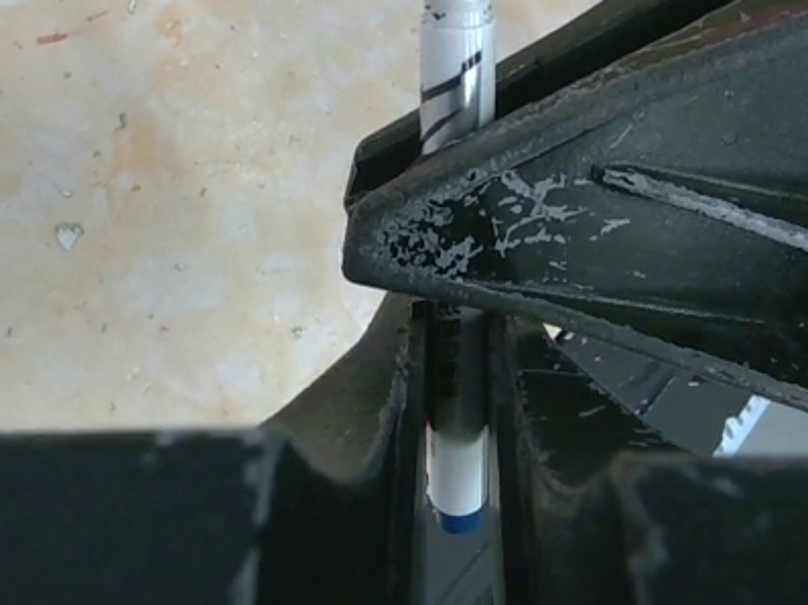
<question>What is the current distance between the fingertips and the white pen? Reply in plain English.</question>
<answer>The distance separating the white pen from the fingertips is 6.6 cm.</answer>
